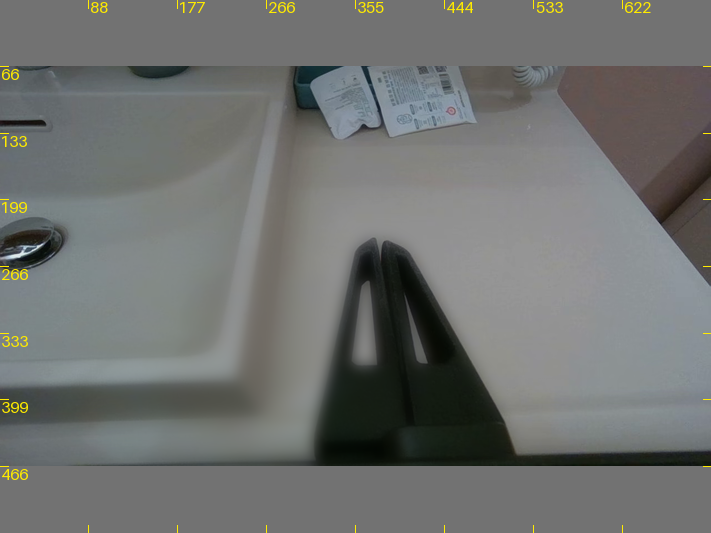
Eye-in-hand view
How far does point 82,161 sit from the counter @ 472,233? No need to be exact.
~44 centimetres
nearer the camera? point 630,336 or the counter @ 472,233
point 630,336
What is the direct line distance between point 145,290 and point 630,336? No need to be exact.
~41 centimetres
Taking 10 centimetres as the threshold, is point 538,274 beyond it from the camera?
yes
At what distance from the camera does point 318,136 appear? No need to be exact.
~41 centimetres
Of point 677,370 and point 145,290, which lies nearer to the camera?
point 677,370
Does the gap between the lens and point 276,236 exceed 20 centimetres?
yes
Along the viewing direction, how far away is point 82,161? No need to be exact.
~40 centimetres
